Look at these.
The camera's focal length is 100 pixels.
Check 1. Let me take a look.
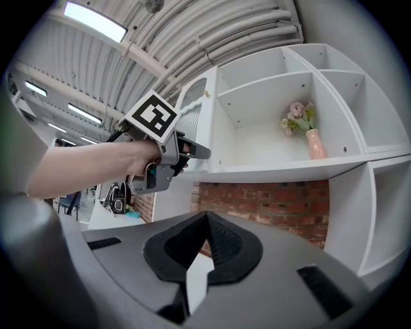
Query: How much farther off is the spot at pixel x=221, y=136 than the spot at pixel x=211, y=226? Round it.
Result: by 10 inches
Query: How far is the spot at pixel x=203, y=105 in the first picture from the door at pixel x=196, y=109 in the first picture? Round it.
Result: That's roughly 2 inches.
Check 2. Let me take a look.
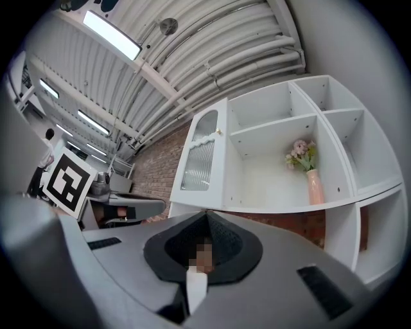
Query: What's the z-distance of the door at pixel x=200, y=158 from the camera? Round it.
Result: Looks like 19 inches.
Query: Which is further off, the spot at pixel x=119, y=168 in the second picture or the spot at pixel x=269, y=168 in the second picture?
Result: The spot at pixel x=119, y=168 in the second picture, by depth.
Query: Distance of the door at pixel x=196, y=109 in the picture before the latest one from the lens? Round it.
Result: About 16 inches.
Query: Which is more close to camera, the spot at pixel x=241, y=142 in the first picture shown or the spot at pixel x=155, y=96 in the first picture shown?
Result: The spot at pixel x=155, y=96 in the first picture shown is closer to the camera.
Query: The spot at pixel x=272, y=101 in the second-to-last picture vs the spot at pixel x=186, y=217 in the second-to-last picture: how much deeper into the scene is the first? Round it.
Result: 9 inches, approximately.
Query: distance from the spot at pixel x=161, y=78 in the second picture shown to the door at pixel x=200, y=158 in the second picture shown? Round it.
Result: Estimated: 67 inches.
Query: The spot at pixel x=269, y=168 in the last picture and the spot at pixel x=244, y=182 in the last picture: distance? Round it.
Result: About 6 inches, straight-line.
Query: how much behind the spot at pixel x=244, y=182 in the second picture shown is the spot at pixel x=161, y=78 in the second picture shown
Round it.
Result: Just about 27 inches.
